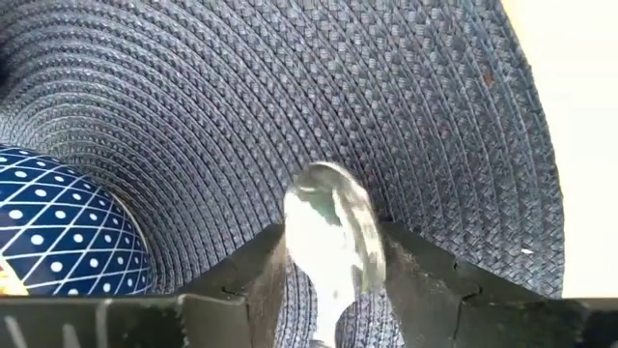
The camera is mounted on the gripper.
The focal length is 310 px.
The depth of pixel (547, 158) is 3.2in.
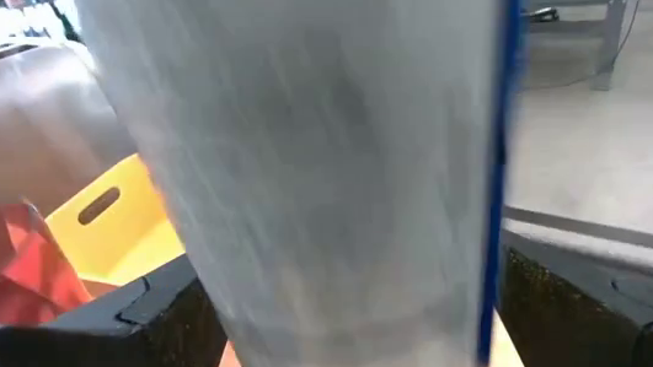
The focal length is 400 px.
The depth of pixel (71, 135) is 15.4in.
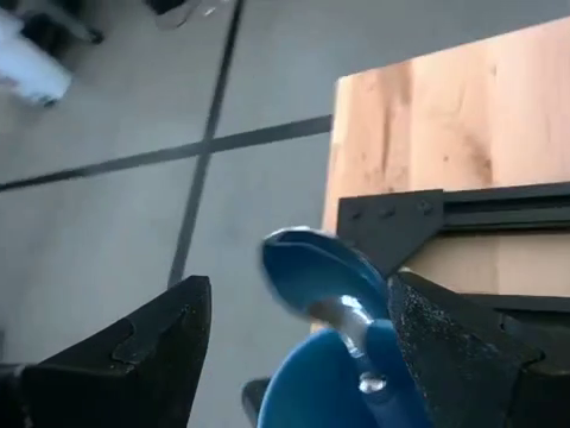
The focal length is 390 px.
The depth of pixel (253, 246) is 53.6in.
